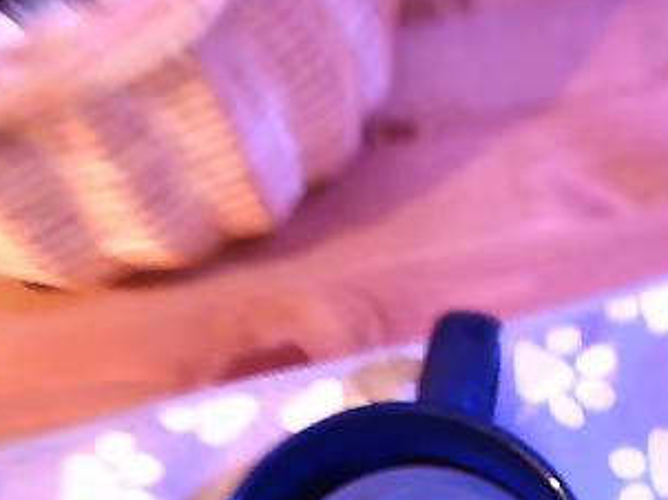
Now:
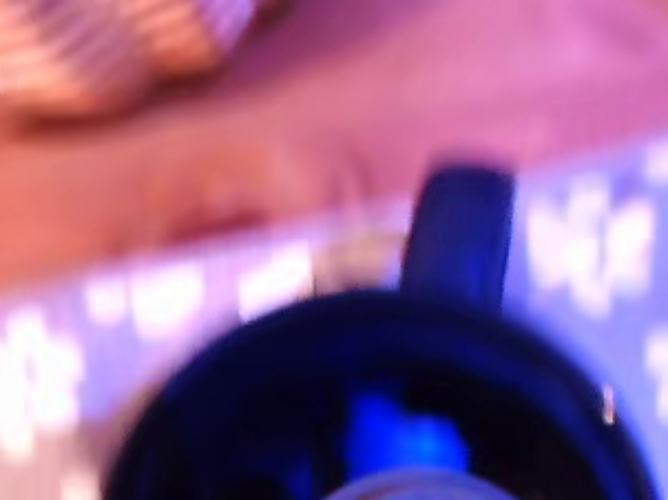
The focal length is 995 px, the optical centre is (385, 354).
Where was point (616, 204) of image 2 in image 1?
[584, 341]
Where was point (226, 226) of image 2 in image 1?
[275, 358]
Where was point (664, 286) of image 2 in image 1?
[626, 407]
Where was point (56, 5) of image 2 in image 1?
[162, 198]
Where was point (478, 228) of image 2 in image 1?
[476, 365]
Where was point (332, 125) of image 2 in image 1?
[360, 277]
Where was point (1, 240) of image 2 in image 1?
[92, 369]
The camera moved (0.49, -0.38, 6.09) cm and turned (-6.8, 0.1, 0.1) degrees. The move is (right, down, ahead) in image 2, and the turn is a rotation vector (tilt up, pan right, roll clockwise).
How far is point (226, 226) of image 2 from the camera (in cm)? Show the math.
In image 1: (275, 358)
Lens distortion: small
Corrected for the turn = (275, 358) rotated by (6.8, -0.1, -0.1) degrees = (272, 240)
Shift in x = 272 − 226 = 46 px
Pixels from centre = 272 − 385 = -113 px
Depth = (focal length × move right − pixels from centre × move ahead) ÷ shift = (995 × 0.49 − (-113) × 6.09) ÷ 46 = (487.55 − (-688.17)) ÷ 46 = 1175.72 ÷ 46 = 25.6 cm
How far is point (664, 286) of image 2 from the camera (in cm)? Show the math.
In image 1: (626, 407)
Lens distortion: small
Corrected for the turn = (626, 407) rotated by (6.8, -0.1, -0.1) degrees = (624, 288)
Shift in x = 624 − 664 = -40 px
Pixels from centre = 624 − 385 = 239 px
Depth = (focal length × move right − pixels from centre × move ahead) ÷ shift = (995 × 0.49 − 239 × 6.09) ÷ (-40) = (487.55 − 1455.51) ÷ (-40) = -967.96 ÷ (-40) = 24.2 cm
